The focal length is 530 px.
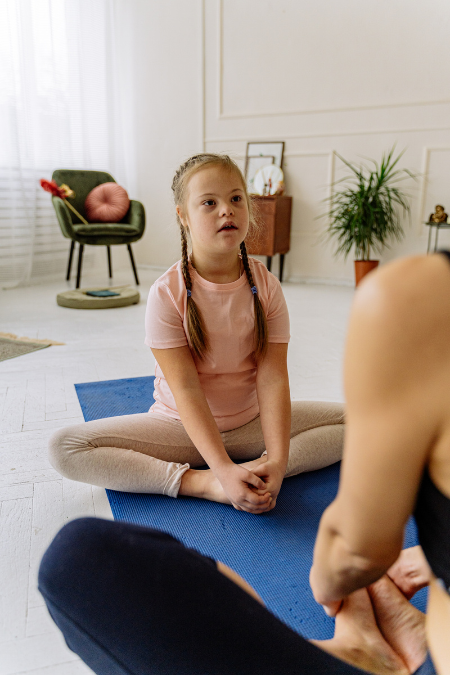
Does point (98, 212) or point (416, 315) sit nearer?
point (416, 315)

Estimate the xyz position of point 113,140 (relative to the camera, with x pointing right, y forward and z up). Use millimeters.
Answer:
(-979, 4680, 1728)

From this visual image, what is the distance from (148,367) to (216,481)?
3.44 ft

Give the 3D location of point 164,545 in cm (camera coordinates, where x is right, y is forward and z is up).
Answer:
(-5, 46, -18)

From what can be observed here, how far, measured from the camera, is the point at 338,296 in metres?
3.78

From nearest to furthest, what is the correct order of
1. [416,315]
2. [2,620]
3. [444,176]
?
1. [416,315]
2. [2,620]
3. [444,176]

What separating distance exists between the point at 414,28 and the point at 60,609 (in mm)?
4076

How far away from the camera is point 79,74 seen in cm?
422

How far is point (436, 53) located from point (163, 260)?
8.96 feet

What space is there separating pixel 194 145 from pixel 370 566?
4.63m

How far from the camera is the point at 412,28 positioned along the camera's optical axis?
11.6ft

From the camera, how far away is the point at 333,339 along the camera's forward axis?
2.54 metres

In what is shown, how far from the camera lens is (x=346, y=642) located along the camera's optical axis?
0.65m

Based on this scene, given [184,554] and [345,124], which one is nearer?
[184,554]

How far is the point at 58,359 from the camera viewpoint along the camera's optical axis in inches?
85.3

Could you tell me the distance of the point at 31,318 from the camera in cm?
289

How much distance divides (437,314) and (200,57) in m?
4.66

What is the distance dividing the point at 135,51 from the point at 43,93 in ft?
3.68

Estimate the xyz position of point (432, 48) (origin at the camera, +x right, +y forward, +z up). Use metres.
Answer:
(1.37, 3.52, 1.90)

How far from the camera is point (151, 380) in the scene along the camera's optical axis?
1902mm

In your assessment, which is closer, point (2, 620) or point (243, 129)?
point (2, 620)

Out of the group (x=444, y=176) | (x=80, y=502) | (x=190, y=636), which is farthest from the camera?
(x=444, y=176)

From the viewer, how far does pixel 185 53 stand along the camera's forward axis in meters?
4.43
